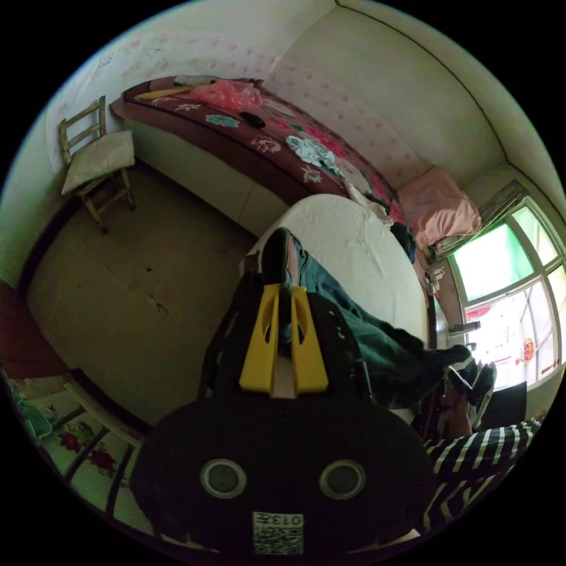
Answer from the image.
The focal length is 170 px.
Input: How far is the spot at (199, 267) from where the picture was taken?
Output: Approximately 1.20 metres.
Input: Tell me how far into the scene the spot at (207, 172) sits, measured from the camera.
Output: Approximately 0.89 metres.
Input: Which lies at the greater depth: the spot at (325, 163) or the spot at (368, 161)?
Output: The spot at (368, 161).
